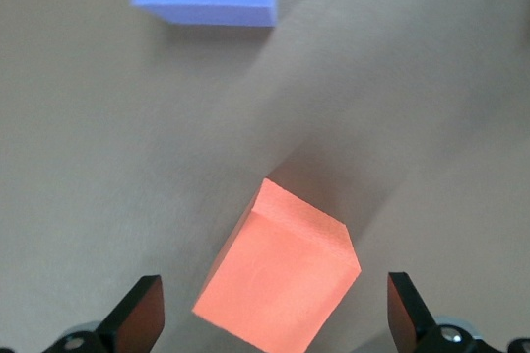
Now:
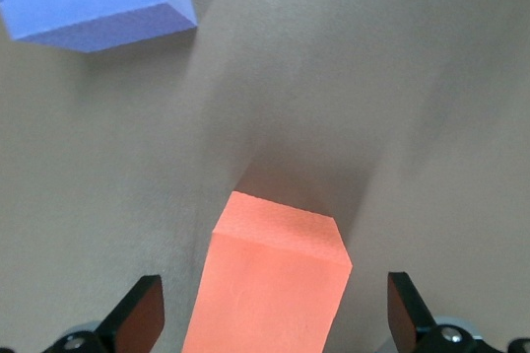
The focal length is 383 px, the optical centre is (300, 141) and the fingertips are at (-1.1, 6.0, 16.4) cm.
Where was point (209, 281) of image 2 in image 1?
[235, 251]
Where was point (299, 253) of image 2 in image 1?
[319, 248]
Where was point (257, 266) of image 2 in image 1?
[280, 249]
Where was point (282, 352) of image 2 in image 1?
[280, 328]
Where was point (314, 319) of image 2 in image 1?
[316, 308]
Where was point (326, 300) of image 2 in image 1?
[330, 294]
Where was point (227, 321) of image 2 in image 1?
[241, 290]
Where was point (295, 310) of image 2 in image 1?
[301, 295]
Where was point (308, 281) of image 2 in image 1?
[320, 274]
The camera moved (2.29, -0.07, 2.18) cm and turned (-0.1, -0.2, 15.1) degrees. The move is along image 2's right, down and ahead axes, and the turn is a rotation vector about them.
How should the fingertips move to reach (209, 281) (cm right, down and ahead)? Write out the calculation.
Match in image 1: (235, 251)
Lens distortion: small
Corrected for the turn = (235, 251) rotated by (0.1, 0.2, -15.1) degrees = (267, 263)
Disparity in x = 267 − 209 = 58 px
Pixels from centre = 267 − 300 = -33 px
Depth = (focal length × move right − pixels from centre × move ahead) ÷ disparity = (383 × 2.29 − (-33) × 2.18) ÷ 58 = (877.07 − (-71.94)) ÷ 58 = 949.01 ÷ 58 = 16.4 cm
Right of the camera = (x − centre x) × depth ÷ focal length = (209 − 300) × 16.4 ÷ 383 = -3.9 cm
Down from the camera = (y − centre y) × depth ÷ focal length = (281 − 141) × 16.4 ÷ 383 = 6.0 cm
Offset = (right, down, depth) − fingertips = (-3.9, 6.0, 16.4) − (-1.1, 6.0, 16.4) = (-2.8, 0.0, 0.0) cm
Between the fingers? maybe
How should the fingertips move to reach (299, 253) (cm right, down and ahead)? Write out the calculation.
Match in image 1: (319, 248)
Lens distortion: small
Corrected for the turn = (319, 248) rotated by (0.1, 0.2, -15.1) degrees = (347, 239)
Disparity in x = 347 − 299 = 48 px
Pixels from centre = 347 − 300 = 47 px
Depth = (focal length × move right − pixels from centre × move ahead) ÷ disparity = (383 × 2.29 − 47 × 2.18) ÷ 48 = (877.07 − 102.46) ÷ 48 = 774.61 ÷ 48 = 16.1 cm
Right of the camera = (x − centre x) × depth ÷ focal length = (299 − 300) × 16.1 ÷ 383 = 0.0 cm
Down from the camera = (y − centre y) × depth ÷ focal length = (253 − 141) × 16.1 ÷ 383 = 4.7 cm
Offset = (right, down, depth) − fingertips = (0.0, 4.7, 16.1) − (-1.1, 6.0, 16.4) = (1.1, -1.3, -0.3) cm
Between the fingers? maybe
